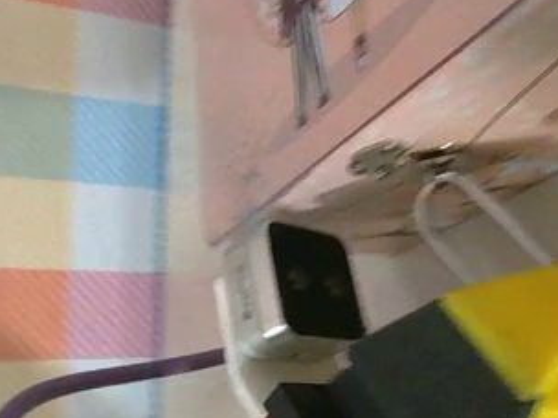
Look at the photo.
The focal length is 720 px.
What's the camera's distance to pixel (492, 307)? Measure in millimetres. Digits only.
172
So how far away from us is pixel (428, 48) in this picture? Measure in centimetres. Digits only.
17.2
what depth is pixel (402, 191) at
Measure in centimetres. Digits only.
24.6
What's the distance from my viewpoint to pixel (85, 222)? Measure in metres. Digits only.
0.736
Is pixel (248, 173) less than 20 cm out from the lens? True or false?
False
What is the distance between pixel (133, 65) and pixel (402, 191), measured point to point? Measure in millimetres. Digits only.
581
